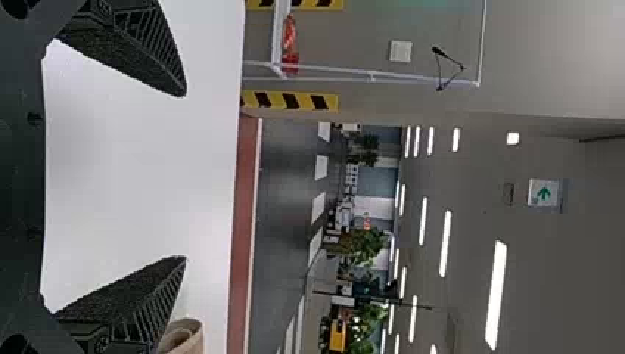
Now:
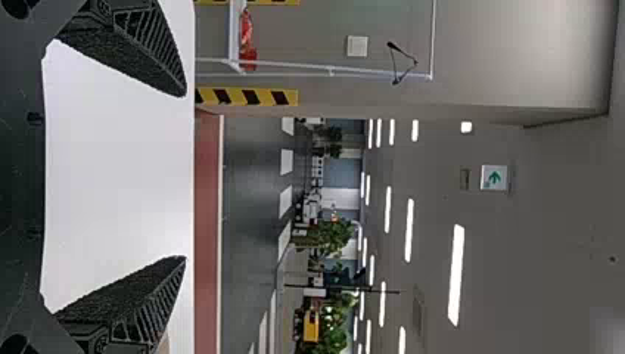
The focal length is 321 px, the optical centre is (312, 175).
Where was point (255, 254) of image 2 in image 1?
[286, 259]
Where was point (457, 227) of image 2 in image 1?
[499, 245]
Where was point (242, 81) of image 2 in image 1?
[283, 85]
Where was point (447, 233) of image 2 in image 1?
[488, 250]
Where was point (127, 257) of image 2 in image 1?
[168, 250]
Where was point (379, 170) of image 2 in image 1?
[415, 180]
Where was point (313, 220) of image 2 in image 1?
[345, 228]
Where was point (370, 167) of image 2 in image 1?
[406, 177]
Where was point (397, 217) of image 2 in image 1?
[432, 230]
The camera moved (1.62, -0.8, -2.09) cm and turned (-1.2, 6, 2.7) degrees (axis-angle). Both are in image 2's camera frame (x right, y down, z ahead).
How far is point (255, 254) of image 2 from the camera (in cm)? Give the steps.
In image 1: (286, 259)
Lens distortion: small
Without the rotation = (286, 259) rotated by (1.2, -6, -2.7) degrees = (256, 255)
Disparity in x = 256 - 255 = 1 px, too small to triangulate
Depth by eye ≈ 469.8 cm
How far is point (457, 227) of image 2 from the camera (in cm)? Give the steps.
In image 1: (499, 245)
Lens distortion: small
Without the rotation = (499, 245) rotated by (1.2, -6, -2.7) degrees = (458, 227)
Disparity in x = 458 - 457 = 1 px, too small to triangulate
Depth by eye ≈ 398.9 cm
